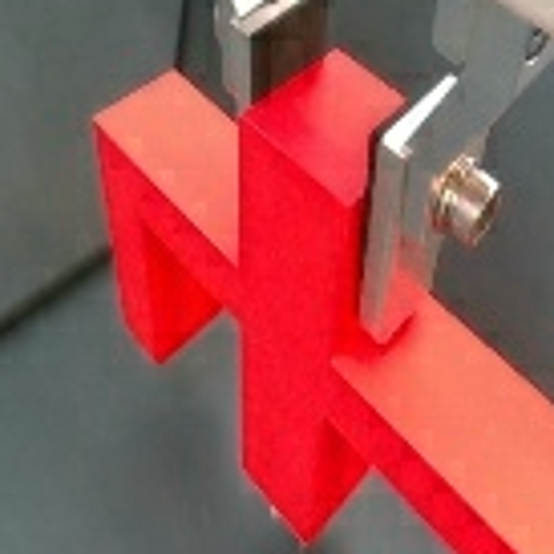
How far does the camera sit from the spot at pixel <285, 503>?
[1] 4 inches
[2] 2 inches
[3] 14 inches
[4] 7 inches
[4] 7 inches

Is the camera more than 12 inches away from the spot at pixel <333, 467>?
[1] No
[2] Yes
[1] No

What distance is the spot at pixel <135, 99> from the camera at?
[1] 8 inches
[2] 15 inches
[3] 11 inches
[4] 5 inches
[1] 8 inches

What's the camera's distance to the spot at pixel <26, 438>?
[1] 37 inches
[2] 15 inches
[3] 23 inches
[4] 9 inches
[4] 9 inches

